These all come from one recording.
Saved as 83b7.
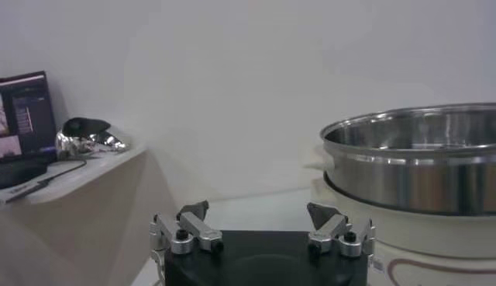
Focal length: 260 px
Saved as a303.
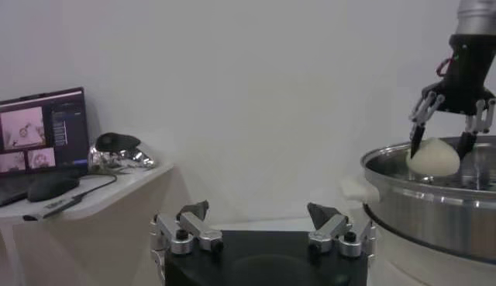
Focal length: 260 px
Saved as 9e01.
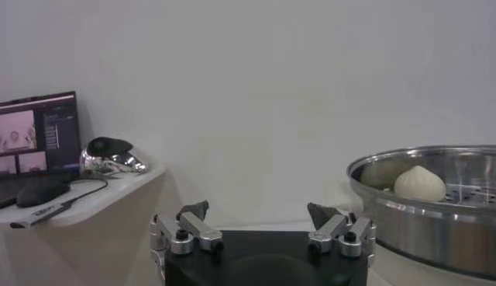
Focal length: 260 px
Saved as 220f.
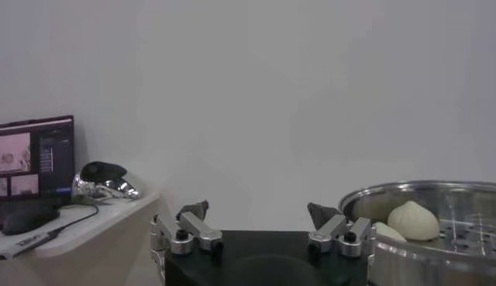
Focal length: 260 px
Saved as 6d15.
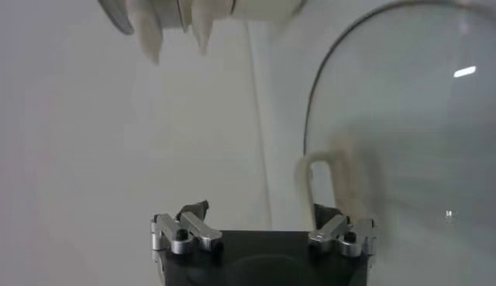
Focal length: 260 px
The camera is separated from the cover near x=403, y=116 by 0.182 meters.
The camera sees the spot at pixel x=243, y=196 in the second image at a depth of 0.750 meters.
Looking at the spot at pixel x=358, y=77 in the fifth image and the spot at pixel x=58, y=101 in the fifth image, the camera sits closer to the spot at pixel x=358, y=77 in the fifth image.
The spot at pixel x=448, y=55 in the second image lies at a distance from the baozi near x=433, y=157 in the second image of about 0.362 meters.
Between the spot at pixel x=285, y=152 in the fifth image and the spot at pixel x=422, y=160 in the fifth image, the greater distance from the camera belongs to the spot at pixel x=285, y=152 in the fifth image.
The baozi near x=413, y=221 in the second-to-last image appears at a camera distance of 0.416 meters.
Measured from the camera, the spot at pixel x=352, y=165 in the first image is 0.330 meters away.
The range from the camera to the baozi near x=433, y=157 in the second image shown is 0.396 meters.
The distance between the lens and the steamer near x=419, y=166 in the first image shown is 0.271 meters.
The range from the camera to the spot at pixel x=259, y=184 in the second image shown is 0.735 meters.
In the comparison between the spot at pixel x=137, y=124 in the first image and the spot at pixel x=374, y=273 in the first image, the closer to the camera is the spot at pixel x=374, y=273 in the first image.
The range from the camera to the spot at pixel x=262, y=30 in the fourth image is 0.677 meters.
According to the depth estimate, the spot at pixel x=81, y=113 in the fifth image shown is 0.540 meters from the camera.
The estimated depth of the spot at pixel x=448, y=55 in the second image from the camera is 0.602 meters.
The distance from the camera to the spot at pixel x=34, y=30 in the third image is 0.768 meters.
